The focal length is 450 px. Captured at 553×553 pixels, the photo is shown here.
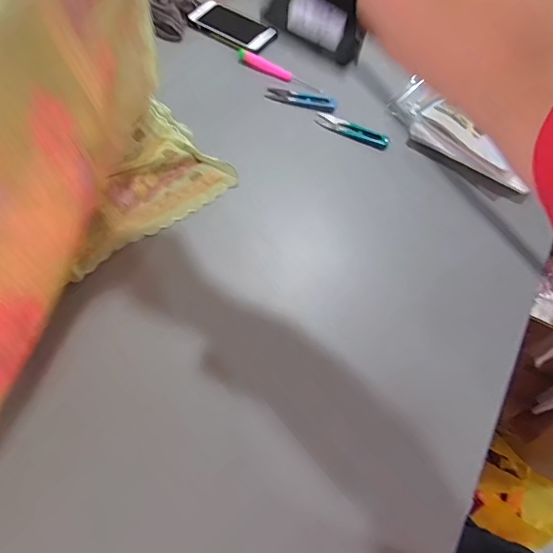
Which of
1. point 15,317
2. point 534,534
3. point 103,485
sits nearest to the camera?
point 15,317

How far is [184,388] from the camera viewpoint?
524 mm

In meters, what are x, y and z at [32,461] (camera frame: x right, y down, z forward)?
(-0.243, 0.182, 0.446)

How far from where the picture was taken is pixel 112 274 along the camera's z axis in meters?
0.51

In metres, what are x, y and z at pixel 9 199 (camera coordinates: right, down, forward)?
(-0.199, -0.058, 0.320)

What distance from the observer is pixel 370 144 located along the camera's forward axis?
60.9cm

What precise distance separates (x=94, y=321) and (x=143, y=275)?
0.07 metres

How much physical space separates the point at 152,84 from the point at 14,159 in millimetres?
254

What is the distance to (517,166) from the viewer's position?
10.64 inches

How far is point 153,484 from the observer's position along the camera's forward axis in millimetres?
492

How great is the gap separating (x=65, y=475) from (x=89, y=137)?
13.22 inches

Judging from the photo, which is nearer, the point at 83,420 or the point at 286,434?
the point at 286,434

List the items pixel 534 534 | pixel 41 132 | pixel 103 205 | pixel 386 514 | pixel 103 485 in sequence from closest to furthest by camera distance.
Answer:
pixel 41 132 → pixel 386 514 → pixel 103 485 → pixel 103 205 → pixel 534 534

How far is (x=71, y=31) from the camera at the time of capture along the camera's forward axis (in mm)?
317

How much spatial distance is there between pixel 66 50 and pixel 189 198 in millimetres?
248

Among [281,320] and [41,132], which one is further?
[281,320]

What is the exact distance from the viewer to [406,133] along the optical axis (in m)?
0.63

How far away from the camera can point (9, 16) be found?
28.0 cm

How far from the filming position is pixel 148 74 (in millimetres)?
496

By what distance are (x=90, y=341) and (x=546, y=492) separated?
886mm

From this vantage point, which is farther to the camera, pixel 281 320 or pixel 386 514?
pixel 281 320

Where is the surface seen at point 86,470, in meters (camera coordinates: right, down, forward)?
(-0.198, 0.200, 0.470)

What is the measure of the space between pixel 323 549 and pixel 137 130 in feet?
1.63
